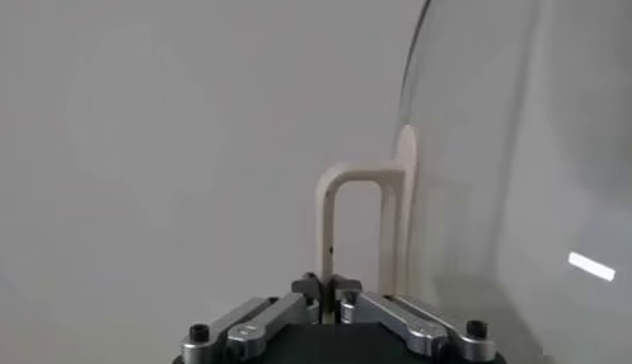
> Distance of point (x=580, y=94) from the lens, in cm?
It's about 40.3 centimeters away.
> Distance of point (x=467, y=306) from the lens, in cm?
It's about 60.2 centimeters away.
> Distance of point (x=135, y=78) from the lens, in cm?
It's about 57.2 centimeters away.
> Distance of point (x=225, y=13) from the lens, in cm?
It's about 54.3 centimeters away.
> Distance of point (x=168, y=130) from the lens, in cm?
It's about 58.6 centimeters away.
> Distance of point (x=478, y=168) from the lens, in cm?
It's about 56.3 centimeters away.
